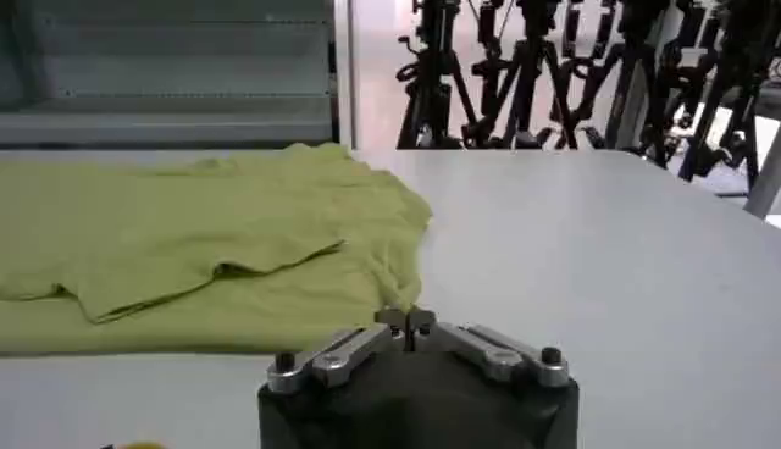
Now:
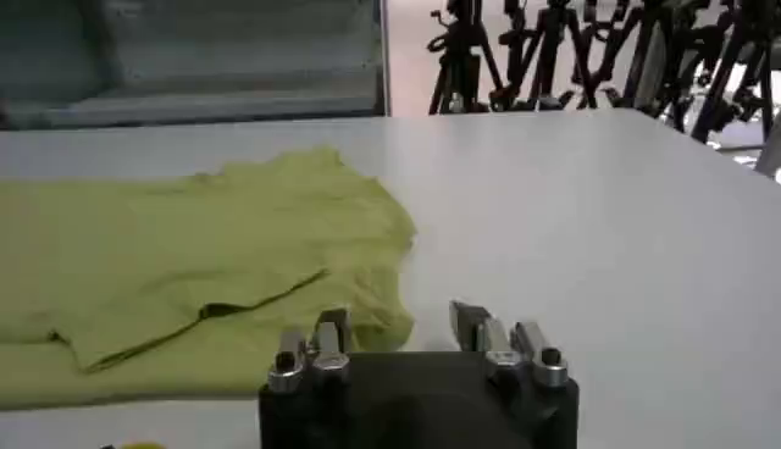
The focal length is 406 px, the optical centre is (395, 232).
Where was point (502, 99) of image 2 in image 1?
[475, 134]
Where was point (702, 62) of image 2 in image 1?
[683, 105]
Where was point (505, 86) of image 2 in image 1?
[479, 119]
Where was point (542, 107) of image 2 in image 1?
[518, 145]
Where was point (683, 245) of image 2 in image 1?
[765, 393]
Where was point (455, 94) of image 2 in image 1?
[425, 126]
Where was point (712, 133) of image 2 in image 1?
[696, 178]
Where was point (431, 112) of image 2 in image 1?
[399, 146]
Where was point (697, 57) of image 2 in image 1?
[678, 99]
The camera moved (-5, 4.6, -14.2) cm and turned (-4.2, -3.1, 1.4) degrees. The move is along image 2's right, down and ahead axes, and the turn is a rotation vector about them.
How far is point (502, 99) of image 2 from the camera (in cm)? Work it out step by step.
In image 1: (475, 134)
Lens distortion: small
Corrected for the turn = (475, 134) rotated by (4.2, 3.1, -1.4) degrees = (497, 98)
Shift in x = 497 - 502 = -5 px, too small to triangulate
Depth by eye ~ 118.2 cm
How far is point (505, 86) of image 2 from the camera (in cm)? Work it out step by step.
In image 1: (479, 119)
Lens distortion: small
Corrected for the turn = (479, 119) rotated by (4.2, 3.1, -1.4) degrees = (501, 82)
Shift in x = 501 - 505 = -4 px, too small to triangulate
Depth by eye ~ 124.3 cm
